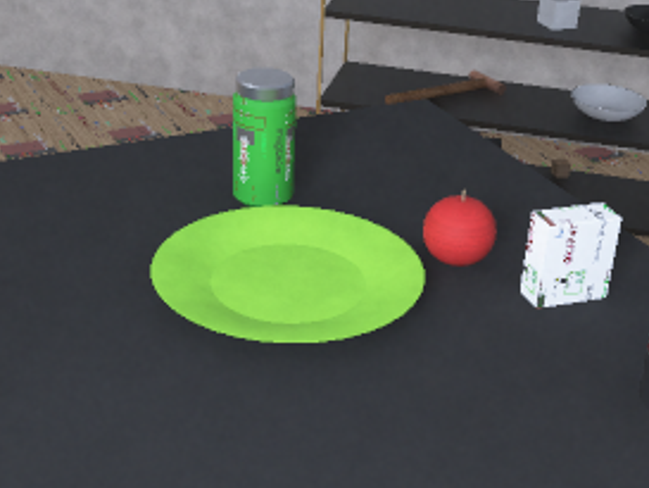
Euclidean distance the box at column 569, row 255 to the jar at column 265, row 136: 0.31 m
Distance (the plate at column 288, row 274, the surface at column 217, row 241): 0.08 m
camera range to the jar at column 265, row 136: 1.04 m
estimated depth of the surface at column 319, row 172: 1.17 m
camera-to-box at column 569, row 255 distance: 0.93 m
